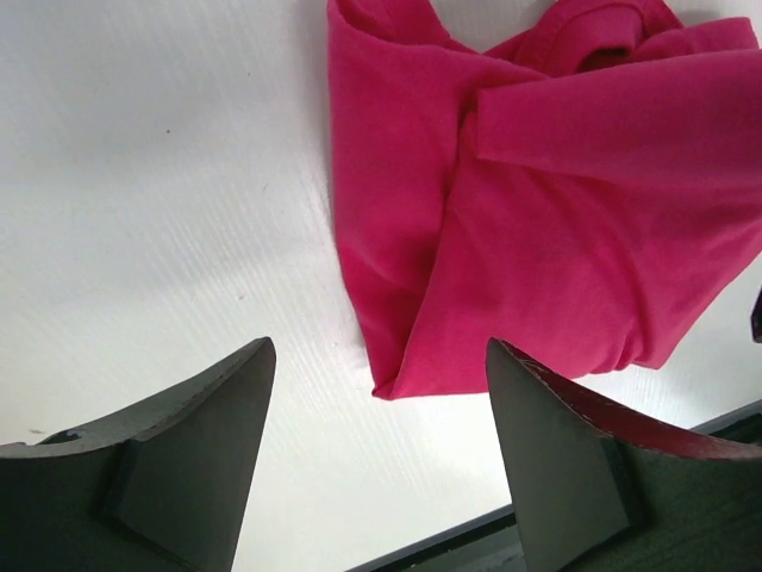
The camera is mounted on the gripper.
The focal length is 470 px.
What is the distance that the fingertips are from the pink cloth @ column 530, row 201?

8.7 centimeters

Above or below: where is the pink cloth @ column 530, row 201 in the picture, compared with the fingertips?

above

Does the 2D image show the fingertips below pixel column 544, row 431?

no

